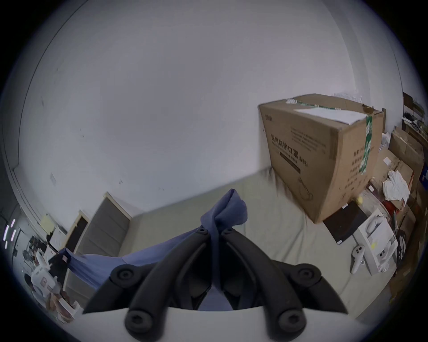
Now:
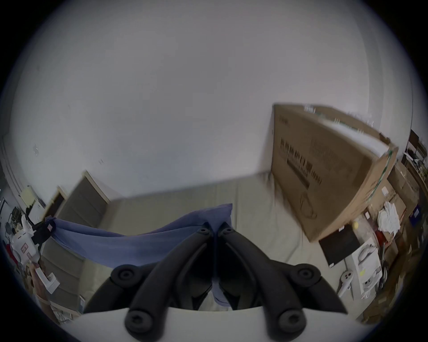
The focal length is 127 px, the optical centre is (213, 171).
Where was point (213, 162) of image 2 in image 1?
[217, 168]
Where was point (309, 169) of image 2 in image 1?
[296, 155]
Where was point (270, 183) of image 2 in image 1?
[272, 177]
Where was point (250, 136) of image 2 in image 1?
[244, 139]
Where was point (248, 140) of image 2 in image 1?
[243, 143]
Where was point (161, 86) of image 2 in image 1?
[160, 113]
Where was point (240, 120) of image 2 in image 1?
[232, 127]
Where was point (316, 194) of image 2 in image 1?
[308, 177]
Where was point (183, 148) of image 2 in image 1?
[189, 161]
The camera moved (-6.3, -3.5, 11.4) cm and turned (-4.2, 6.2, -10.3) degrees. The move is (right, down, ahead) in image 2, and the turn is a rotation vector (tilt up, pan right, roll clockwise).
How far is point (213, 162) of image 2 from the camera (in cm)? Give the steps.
In image 1: (217, 168)
Lens distortion: small
With the camera's turn undone = (217, 168) rotated by (4.2, -6.2, 10.3) degrees = (205, 158)
Parallax in x = 205 - 213 = -8 px, too small to triangulate
Estimated depth ≈ 84.4 cm
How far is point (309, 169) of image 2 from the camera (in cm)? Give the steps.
In image 1: (296, 155)
Lens distortion: too large to triangulate
Estimated depth ≈ 46.9 cm
